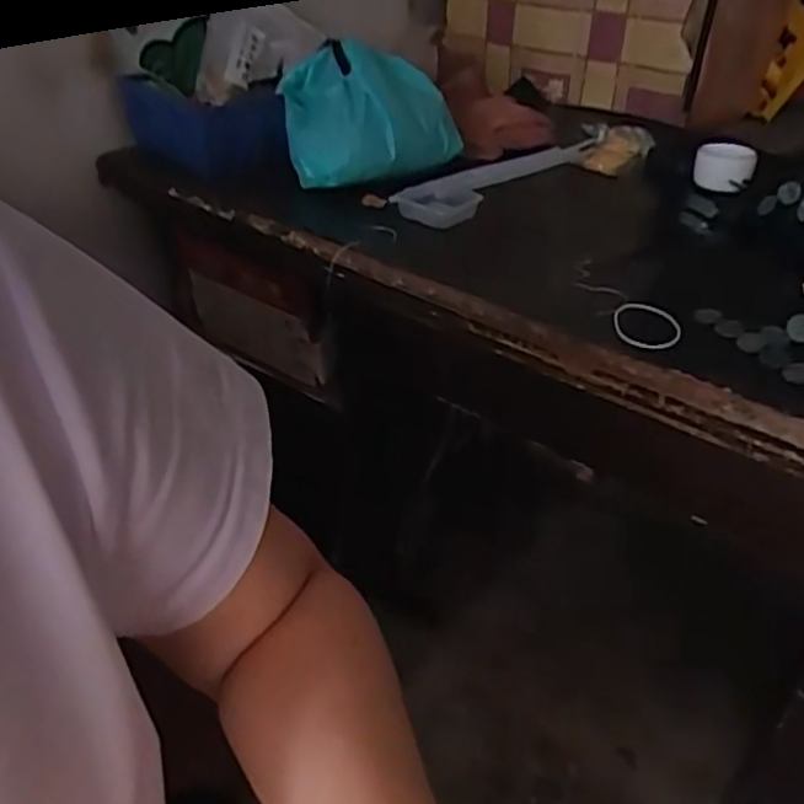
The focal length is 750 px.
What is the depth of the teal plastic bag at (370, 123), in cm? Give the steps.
Edge pixels: (285, 131), (444, 99)
Physical size ≈ 19.1 cm
Size in pixels = √((444 - 285)² + (131 - 99)²) = 162 px
Distance = focal length · physical size / size in pixels = 750 · 19.1 / 162 = 88.4 cm
